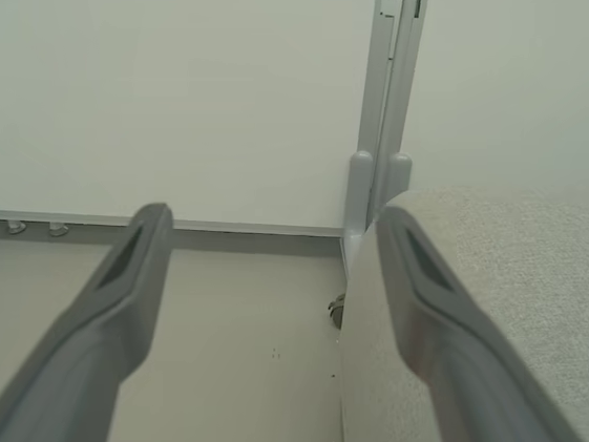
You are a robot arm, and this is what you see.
By my estimate, point <384, 418> is 39.2 centimeters from the camera.
Point <355, 35> lies at roughly 80.3 centimeters from the camera.
Looking at point <421, 273> and point <162, 85>, the camera sits closer to point <421, 273>.
From the lens, point <345, 235> is about 94.1 centimeters away.
In this image, the depth of point <152, 268> is roughly 9.4 centimeters.
Point <56, 118> has a depth from the camera of 86.1 centimeters.
The estimated distance from point <384, 418> to point <56, 118> is 74.7 centimeters.
